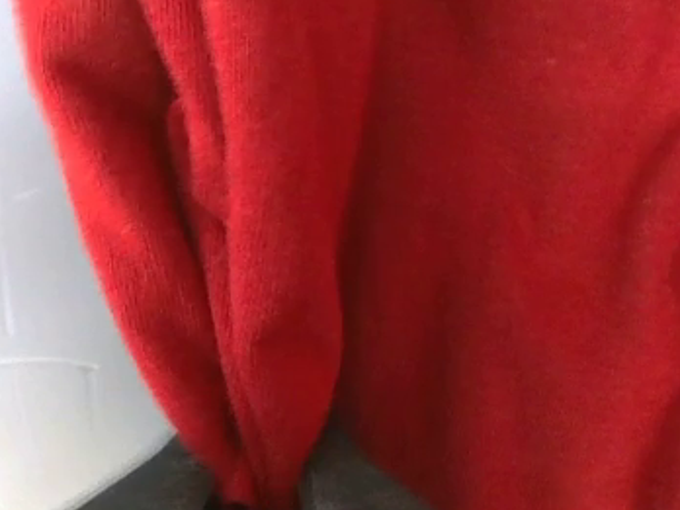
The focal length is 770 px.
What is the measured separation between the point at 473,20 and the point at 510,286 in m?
0.049

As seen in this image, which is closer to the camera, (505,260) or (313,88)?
(313,88)

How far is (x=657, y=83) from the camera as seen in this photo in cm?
14.4

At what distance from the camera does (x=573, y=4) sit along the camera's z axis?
14.2 centimetres

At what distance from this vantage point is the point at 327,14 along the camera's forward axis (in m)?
0.128

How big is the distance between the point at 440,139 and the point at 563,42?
0.091ft

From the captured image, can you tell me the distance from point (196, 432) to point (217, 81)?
0.052 meters

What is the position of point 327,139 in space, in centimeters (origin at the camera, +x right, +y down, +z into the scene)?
(-0.2, -1.9, 13.0)

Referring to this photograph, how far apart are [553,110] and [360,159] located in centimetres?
3.6

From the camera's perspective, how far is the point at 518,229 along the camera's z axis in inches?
5.68

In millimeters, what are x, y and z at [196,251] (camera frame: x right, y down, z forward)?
(-21, 0, 112)

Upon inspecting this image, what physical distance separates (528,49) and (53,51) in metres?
0.082

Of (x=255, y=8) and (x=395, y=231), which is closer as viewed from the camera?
(x=255, y=8)

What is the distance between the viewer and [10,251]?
182mm

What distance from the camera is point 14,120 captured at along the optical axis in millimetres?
174

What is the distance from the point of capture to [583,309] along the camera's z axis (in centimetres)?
14.6

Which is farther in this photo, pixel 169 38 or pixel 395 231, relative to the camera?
pixel 395 231

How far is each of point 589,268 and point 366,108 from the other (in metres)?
0.051

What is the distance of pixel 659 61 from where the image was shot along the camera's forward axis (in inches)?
5.66

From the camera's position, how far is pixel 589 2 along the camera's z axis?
0.142 m

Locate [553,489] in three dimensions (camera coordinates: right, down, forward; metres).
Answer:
(0.041, 0.045, 0.147)
